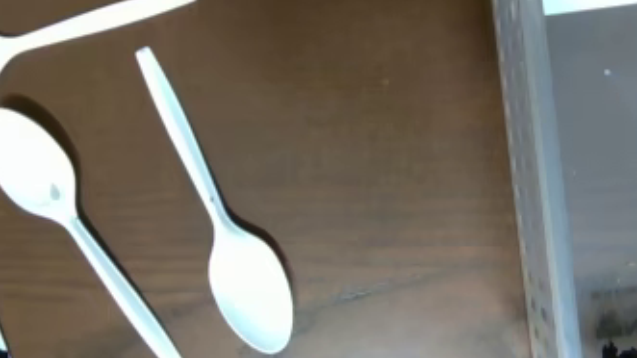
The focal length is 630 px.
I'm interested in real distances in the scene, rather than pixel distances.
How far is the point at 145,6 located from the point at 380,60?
126 millimetres

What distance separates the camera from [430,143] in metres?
0.318

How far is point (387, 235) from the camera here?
32.0 cm

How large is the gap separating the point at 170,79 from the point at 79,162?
0.065 m

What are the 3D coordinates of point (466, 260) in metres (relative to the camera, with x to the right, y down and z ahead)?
(0.074, 0.041, 0.318)

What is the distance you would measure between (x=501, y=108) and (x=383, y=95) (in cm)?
5.9

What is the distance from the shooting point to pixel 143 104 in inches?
12.73

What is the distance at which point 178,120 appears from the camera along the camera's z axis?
0.322 metres

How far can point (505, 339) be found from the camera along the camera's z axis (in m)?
0.318

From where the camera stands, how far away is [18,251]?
0.327 meters

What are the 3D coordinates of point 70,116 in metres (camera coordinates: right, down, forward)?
(-0.131, -0.033, 0.325)

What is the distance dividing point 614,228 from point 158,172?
232 mm

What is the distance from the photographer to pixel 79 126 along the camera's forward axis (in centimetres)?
32.5

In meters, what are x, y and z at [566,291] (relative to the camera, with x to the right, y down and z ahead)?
(0.091, 0.041, 0.232)

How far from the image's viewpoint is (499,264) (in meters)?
0.318

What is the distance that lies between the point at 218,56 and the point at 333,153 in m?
0.078

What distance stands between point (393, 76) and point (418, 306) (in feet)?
0.386

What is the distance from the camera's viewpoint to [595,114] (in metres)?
0.315
